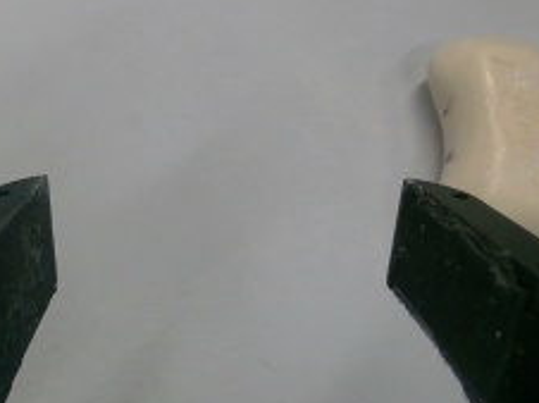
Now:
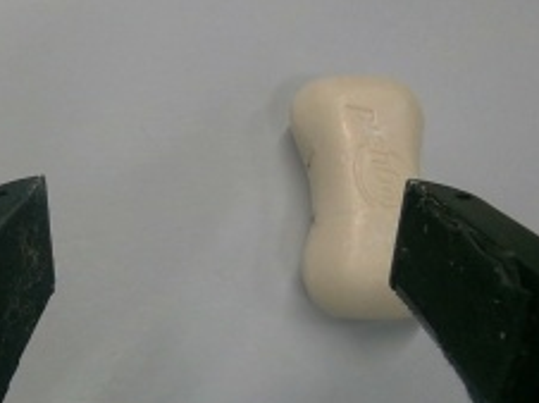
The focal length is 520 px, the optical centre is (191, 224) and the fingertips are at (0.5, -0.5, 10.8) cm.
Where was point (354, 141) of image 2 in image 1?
[496, 89]
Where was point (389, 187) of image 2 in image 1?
[530, 129]
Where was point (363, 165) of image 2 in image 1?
[505, 110]
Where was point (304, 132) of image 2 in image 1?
[443, 81]
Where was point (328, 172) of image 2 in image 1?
[470, 114]
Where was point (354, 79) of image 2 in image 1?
[493, 40]
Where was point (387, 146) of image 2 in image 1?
[527, 96]
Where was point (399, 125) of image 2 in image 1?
[538, 80]
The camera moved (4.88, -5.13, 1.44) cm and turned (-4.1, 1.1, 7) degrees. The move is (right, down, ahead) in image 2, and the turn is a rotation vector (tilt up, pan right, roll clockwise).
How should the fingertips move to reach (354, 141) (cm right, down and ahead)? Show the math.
Match in image 1: (496, 89)
Lens distortion: small
Corrected for the turn = (496, 89) rotated by (4.1, -1.1, -7) degrees = (469, 14)
Parallax in y = 14 - 141 = -127 px
Pixels from centre = 14 - 224 = -210 px
Depth = (focal length * move down - pixels from centre * move ahead) / parallax = (520 * (-5.13) - (-210) * 1.44) / (-127) = (-2667.6 - (-302.4)) / (-127) = -2365.2 / (-127) = 18.6 cm
Right of the camera = (x - centre x) * depth / focal length = (354 - 191) * 18.6 / 520 = 5.8 cm
Down from the camera = (y - centre y) * depth / focal length = (141 - 224) * 18.6 / 520 = -3.0 cm
Offset = (right, down, depth) - fingertips = (5.8, -3.0, 18.6) - (0.5, -0.5, 10.8) = (5.3, -2.5, 7.8) cm
Would closing now pinch that exact spot? no
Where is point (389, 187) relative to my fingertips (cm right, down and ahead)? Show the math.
Match in image 1: (530, 129)
Lens distortion: small
Corrected for the turn = (530, 129) rotated by (4.1, -1.1, -7) degrees = (506, 51)
Parallax in y = 51 - 187 = -136 px
Pixels from centre = 51 - 224 = -173 px
Depth = (focal length * move down - pixels from centre * move ahead) / parallax = (520 * (-5.13) - (-173) * 1.44) / (-136) = (-2667.6 - (-249.12)) / (-136) = -2418.48 / (-136) = 17.8 cm
Right of the camera = (x - centre x) * depth / focal length = (389 - 191) * 17.8 / 520 = 6.8 cm
Down from the camera = (y - centre y) * depth / focal length = (187 - 224) * 17.8 / 520 = -1.3 cm
Offset = (right, down, depth) - fingertips = (6.8, -1.3, 17.8) - (0.5, -0.5, 10.8) = (6.3, -0.8, 7.0) cm
Would closing now pinch that exact spot? no
